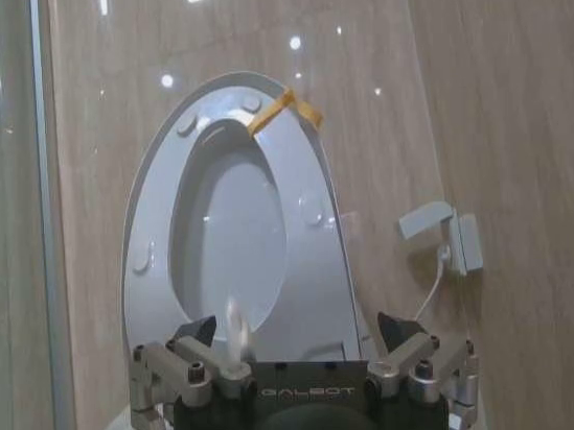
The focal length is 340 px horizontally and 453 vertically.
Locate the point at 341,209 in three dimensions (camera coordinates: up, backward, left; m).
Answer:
(0.011, -0.855, -0.136)

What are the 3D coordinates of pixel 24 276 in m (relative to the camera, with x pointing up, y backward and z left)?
(-0.121, -0.875, 0.693)

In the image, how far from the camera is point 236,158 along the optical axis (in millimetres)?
659

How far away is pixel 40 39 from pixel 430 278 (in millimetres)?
1186

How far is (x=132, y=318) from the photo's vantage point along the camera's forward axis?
543 millimetres

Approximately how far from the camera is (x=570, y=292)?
1.463ft

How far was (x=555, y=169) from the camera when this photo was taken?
44.5 centimetres

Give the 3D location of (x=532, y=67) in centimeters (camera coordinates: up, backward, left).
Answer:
(15.3, -46.5, -33.8)

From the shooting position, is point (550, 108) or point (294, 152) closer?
point (550, 108)

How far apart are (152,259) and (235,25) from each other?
615mm

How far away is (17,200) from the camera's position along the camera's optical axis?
914mm

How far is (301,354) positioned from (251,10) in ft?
2.506

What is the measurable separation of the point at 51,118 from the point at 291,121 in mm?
803

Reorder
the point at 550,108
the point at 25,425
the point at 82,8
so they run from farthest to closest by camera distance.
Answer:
the point at 82,8, the point at 25,425, the point at 550,108

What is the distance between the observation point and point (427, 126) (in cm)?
84.7

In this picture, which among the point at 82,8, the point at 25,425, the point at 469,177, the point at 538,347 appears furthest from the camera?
the point at 82,8

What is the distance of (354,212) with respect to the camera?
0.850 meters

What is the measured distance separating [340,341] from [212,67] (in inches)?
28.01

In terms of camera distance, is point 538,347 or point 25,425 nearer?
point 538,347

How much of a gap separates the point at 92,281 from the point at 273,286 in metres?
0.602

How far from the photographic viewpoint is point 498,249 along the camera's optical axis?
24.19 inches

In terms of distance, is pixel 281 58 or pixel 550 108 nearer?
pixel 550 108

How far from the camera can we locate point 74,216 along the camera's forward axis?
0.950 metres
